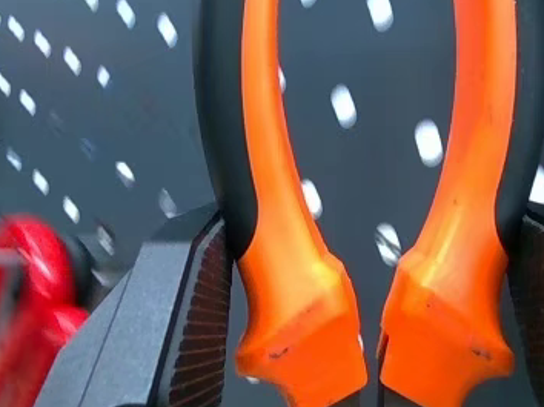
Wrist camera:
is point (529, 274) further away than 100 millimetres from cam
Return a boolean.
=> False
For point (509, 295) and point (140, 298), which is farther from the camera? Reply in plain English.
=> Point (509, 295) lies farther out.
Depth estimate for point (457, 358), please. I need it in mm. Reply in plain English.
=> I'd say 85 millimetres.
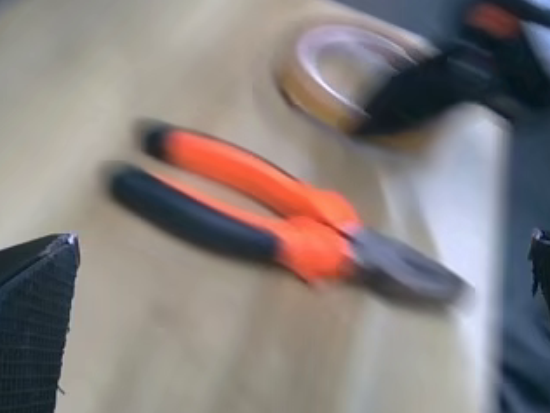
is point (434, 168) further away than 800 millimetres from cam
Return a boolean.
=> False
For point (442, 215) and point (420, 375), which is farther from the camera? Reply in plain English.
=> Point (442, 215) lies farther out.
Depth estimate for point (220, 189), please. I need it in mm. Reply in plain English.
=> I'd say 313 millimetres.
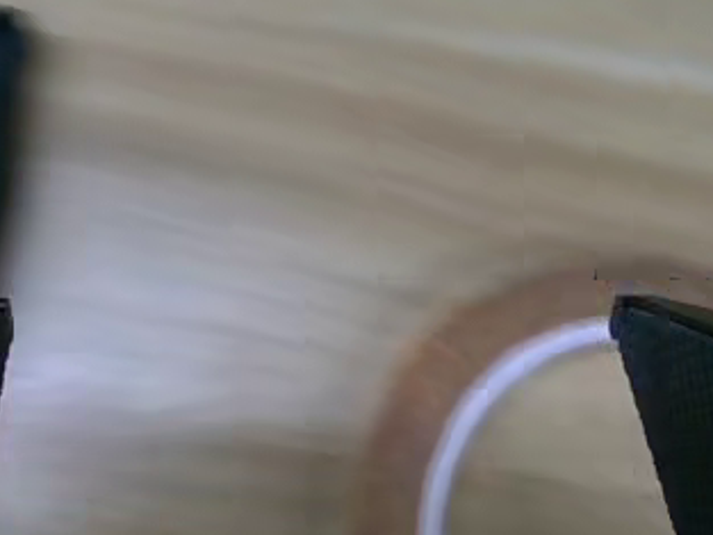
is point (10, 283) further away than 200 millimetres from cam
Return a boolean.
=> False
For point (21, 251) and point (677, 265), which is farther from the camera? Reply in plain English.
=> Point (677, 265) lies farther out.
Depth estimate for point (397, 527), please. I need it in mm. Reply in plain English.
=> I'd say 176 millimetres.
